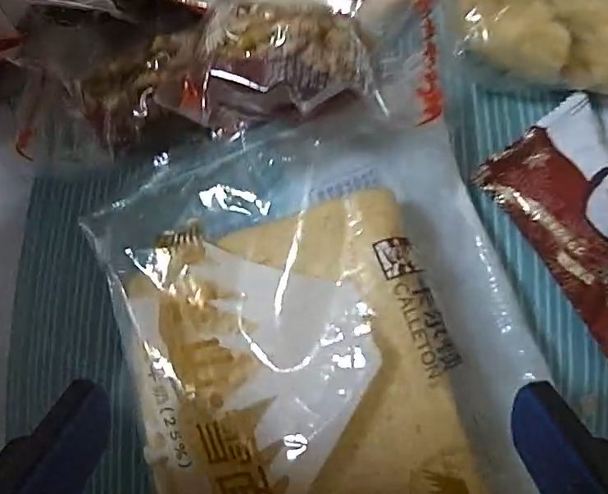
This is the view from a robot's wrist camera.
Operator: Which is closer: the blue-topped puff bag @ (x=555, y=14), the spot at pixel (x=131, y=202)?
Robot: The blue-topped puff bag @ (x=555, y=14), I think.
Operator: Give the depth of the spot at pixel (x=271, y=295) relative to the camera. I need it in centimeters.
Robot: I'd say 13.9 centimeters.
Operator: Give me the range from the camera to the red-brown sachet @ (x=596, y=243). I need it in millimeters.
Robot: Estimated at 138 millimeters.
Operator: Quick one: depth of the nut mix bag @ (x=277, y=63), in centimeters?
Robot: I'd say 14.0 centimeters.
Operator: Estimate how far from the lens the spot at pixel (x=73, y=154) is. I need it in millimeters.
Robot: Its depth is about 187 millimeters.
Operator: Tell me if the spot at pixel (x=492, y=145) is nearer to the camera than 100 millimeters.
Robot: no
